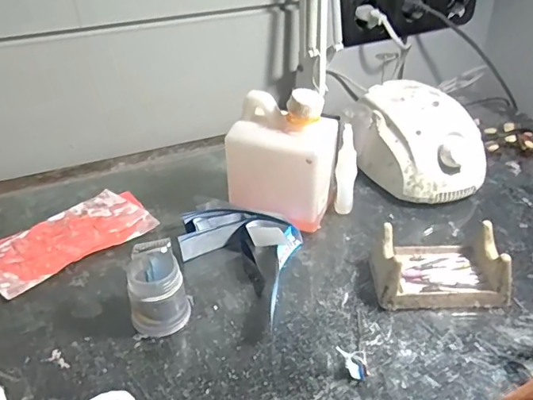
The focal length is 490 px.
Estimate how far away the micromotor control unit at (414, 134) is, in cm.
52.0
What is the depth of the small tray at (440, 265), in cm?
39.9
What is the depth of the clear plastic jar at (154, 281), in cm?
36.6
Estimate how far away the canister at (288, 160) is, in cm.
45.7
